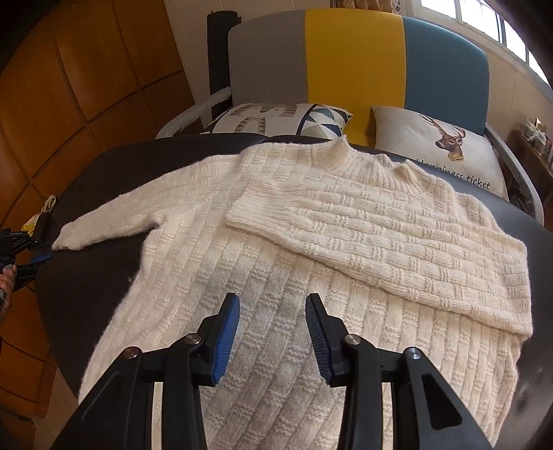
Are the camera and pixel column 288, row 86 separated by more than 28 cm?
Answer: Yes.
Between pixel column 200, row 147 and pixel column 306, row 256, what's closest to the camera?
Answer: Pixel column 306, row 256.
Hey, which is nearer the camera, pixel column 116, row 285 or pixel column 420, row 331?
Answer: Pixel column 420, row 331.
What's the distance to pixel column 172, row 224 from the camera position?
Answer: Approx. 22.1 cm.
What distance is pixel column 433, row 208 from the camera at?
Answer: Approx. 19.8 cm.
How much distance lies between pixel column 420, row 331 and pixel column 172, row 224, point to point?
Answer: Approx. 26.2 cm.
I need the actual distance from pixel column 433, row 208 to pixel column 306, row 256, not the on-screen one.
Answer: Approx. 17.1 cm.
